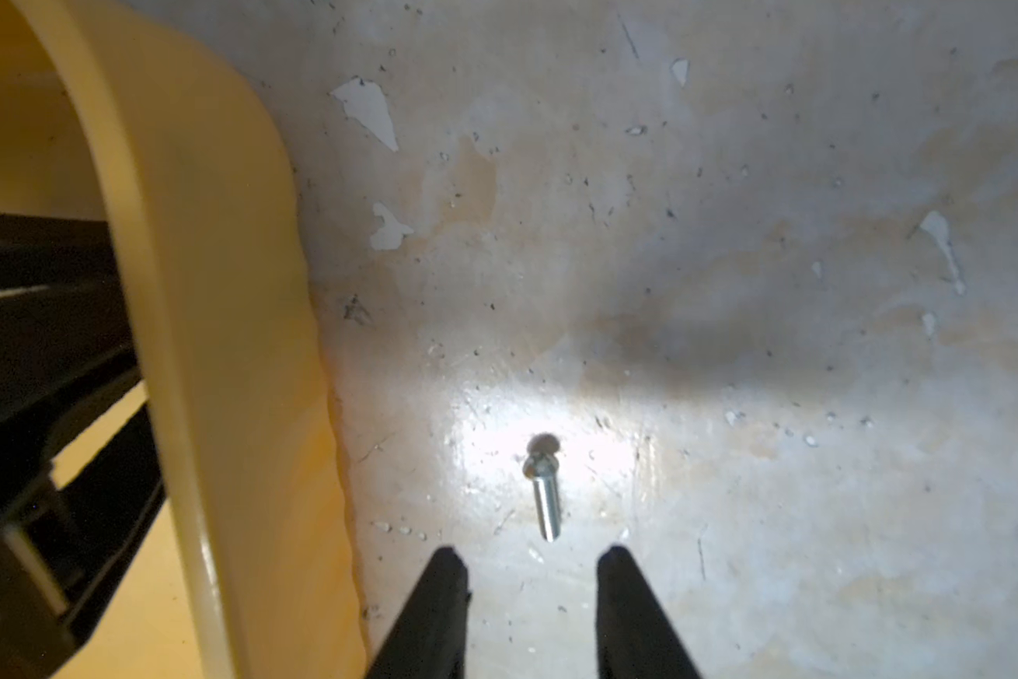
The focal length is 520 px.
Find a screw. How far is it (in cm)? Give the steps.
Pixel: (542, 466)
Edge pixels: (539, 452), (543, 537)
Apparent size = √((543 - 539)² + (537 - 452)²) = 85 px
Physical size ≈ 2.3 cm
Distance from the camera = focal length · physical size / apparent size = 520 · 2.3 / 85 = 14.1 cm
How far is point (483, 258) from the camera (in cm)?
13.5
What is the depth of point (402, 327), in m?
0.141
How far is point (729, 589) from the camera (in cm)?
14.4
